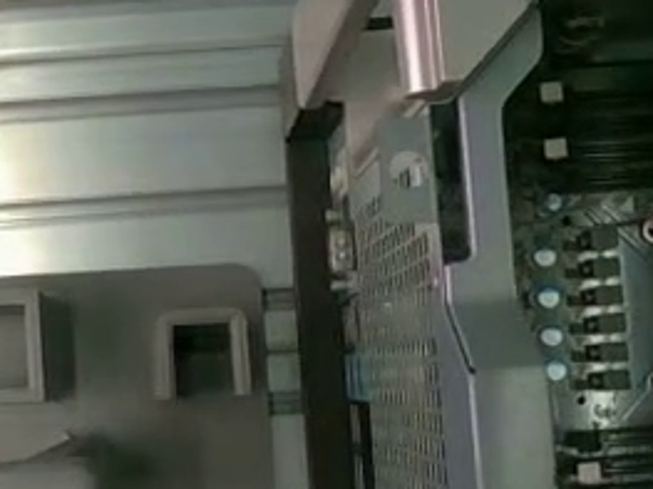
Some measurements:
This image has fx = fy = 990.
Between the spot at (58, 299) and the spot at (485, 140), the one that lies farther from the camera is the spot at (58, 299).
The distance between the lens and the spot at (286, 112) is 14 inches.
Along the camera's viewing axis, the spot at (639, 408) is 15 inches out.
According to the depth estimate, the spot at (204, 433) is 14 inches from the camera.
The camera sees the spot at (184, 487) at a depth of 14 inches.
